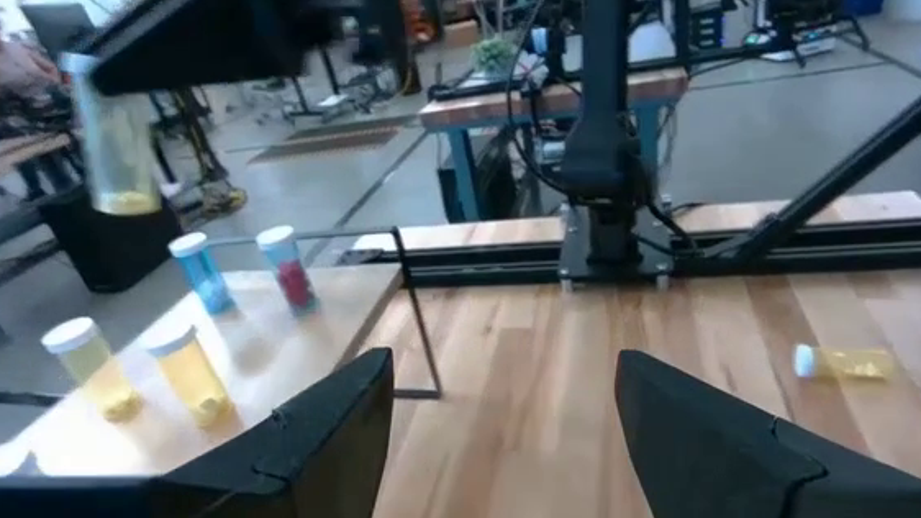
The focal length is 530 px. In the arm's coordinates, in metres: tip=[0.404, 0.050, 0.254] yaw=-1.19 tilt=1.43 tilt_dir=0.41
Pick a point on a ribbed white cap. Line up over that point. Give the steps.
Ribbed white cap: pixel (64, 338)
Going straight down, the gripper lands: below the image
Error right in the image ≈ -0.261 m
Error up in the image ≈ 0.167 m
Image right, in the arm's axes = (cos(yaw), sin(yaw)) = (cos(-1.19), sin(-1.19)) = (0.372, -0.928)
Image up, in the arm's axes = (-sin(yaw), cos(yaw)) = (0.928, 0.372)
Move = error right · image right + error up · image up = -0.261 · (0.372, -0.928) + 0.167 · (0.928, 0.372) = (0.058, 0.304) m
Goal = tip + move = (0.404, 0.050) + (0.058, 0.304) = (0.462, 0.354) m
Length of the move = √(0.058² + 0.304²) = 0.309 m
Lined up before moving (within 0.02 m)? 0.309 ≥ 0.02, so no
